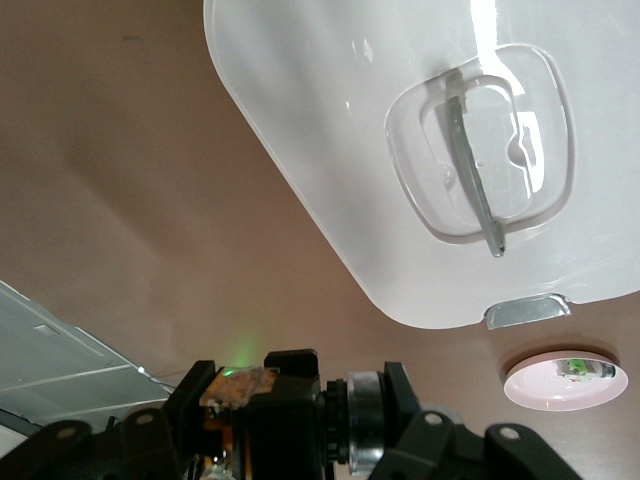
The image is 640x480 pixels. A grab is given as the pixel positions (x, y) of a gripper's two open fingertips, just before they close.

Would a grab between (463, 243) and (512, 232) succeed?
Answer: No

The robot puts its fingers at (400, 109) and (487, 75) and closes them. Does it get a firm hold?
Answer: No

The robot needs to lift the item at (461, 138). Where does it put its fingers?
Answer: [[439, 178], [497, 161]]

